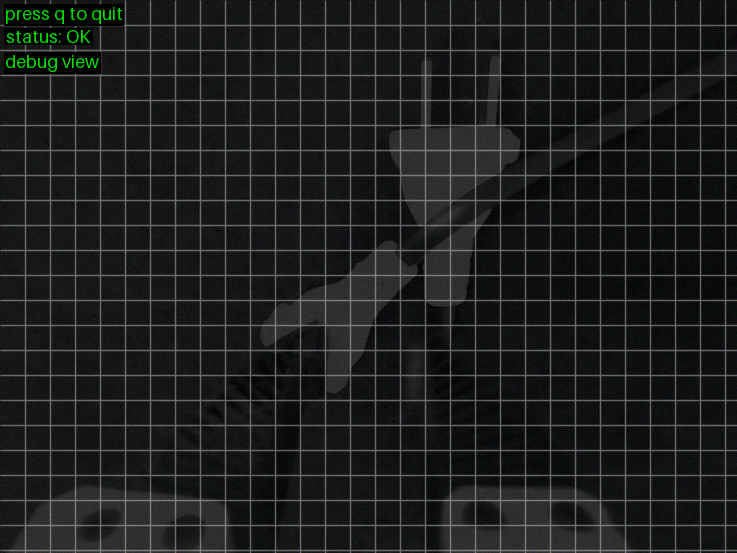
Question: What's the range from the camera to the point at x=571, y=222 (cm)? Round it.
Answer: about 11 centimeters

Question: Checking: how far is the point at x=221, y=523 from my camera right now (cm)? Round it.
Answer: about 7 centimeters

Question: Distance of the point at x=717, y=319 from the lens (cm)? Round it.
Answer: about 12 centimeters

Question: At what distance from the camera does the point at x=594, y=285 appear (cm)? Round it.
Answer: about 12 centimeters

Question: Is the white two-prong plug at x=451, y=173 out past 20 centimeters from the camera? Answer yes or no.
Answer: no

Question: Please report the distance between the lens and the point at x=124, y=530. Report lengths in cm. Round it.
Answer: about 7 centimeters

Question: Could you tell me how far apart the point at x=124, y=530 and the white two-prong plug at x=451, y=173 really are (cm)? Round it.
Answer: about 8 centimeters

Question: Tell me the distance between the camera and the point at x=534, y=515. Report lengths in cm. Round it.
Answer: about 7 centimeters

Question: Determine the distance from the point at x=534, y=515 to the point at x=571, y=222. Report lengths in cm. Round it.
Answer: about 6 centimeters

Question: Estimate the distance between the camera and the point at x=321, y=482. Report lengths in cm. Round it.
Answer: about 15 centimeters

